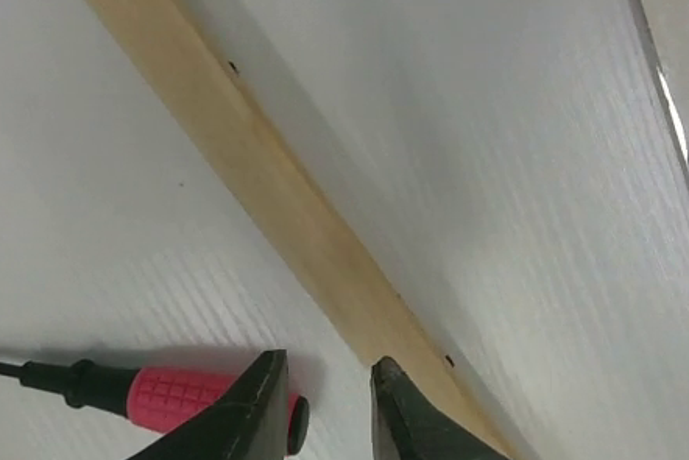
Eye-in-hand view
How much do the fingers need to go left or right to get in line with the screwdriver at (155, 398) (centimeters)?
Left by 5.3 centimeters.
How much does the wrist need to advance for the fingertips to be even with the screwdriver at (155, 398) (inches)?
0.6 inches.
